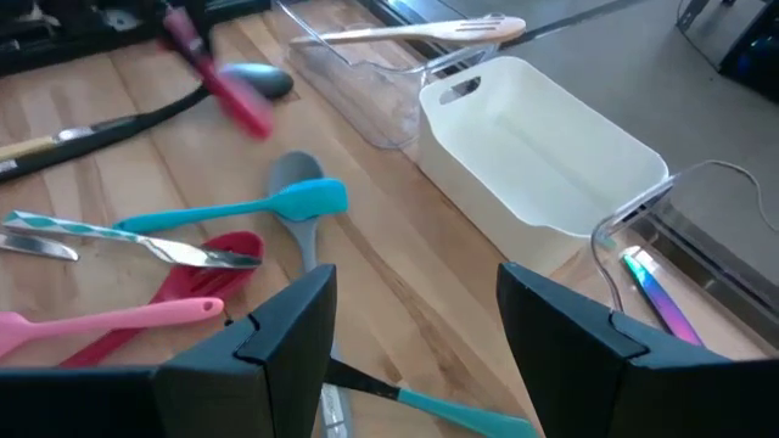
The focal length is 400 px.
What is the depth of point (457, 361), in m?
0.30
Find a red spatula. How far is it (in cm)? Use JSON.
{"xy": [190, 281], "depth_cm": 31.0}
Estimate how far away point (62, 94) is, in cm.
44.0
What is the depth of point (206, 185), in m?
0.38
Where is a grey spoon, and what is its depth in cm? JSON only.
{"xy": [296, 168], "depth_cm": 37.4}
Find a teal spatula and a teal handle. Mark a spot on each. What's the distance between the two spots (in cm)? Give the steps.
Teal spatula: at (312, 198), depth ~ 34.5 cm
Teal handle: at (150, 223), depth ~ 34.0 cm
Difference across the image ~ 14.1 cm
Depth difference = 34.5 - 34.0 = 0.5 cm
Straight-line distance = sqrt(difference across the image**2 + depth difference**2) = sqrt(14.1**2 + 0.5**2) = 14.1 cm
